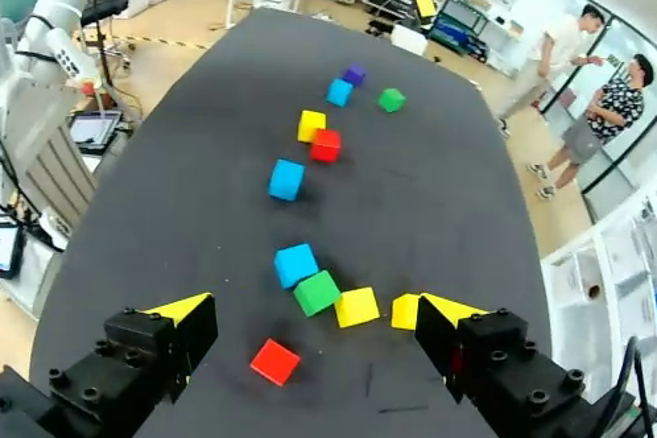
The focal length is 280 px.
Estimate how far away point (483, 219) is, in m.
0.390
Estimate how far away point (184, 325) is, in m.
0.081
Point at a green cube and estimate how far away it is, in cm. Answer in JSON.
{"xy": [315, 294], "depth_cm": 23.1}
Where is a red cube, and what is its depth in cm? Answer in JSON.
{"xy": [327, 140], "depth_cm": 34.0}
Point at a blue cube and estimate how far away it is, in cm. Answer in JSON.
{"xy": [296, 263], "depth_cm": 24.4}
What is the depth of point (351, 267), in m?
0.289
